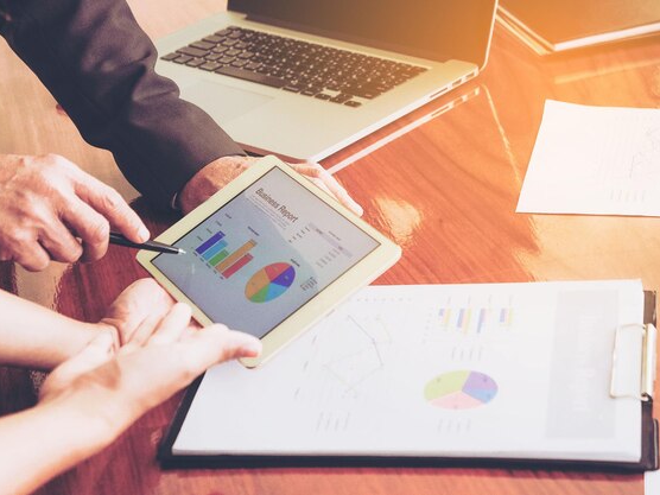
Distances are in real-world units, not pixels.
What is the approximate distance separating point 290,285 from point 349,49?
0.55 meters

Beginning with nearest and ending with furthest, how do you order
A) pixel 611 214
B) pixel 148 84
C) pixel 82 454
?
pixel 82 454
pixel 611 214
pixel 148 84

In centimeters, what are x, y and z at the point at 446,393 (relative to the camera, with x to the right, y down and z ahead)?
(9, 11, 62)

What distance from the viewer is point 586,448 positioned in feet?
1.82

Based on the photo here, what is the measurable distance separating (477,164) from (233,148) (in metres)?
0.28

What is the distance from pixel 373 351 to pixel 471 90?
20.7 inches

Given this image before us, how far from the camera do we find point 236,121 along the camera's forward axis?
3.42ft

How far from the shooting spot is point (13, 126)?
112cm

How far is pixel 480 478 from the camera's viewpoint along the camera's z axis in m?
0.57

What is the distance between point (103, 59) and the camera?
1008mm

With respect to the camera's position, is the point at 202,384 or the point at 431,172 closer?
the point at 202,384

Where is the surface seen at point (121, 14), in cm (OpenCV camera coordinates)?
(-26, -29, 103)

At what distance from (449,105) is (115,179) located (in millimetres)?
430

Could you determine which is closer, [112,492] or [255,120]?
[112,492]

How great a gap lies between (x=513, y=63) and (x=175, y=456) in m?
0.75

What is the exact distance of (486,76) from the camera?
1.11m

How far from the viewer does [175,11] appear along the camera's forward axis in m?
1.41

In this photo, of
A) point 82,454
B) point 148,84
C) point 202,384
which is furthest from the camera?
point 148,84

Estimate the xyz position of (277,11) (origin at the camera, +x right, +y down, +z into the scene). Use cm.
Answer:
(-8, -36, 126)

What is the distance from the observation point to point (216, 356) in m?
0.61

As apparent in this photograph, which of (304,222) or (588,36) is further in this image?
(588,36)

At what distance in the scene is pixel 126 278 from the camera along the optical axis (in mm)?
832

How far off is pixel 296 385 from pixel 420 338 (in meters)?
0.11
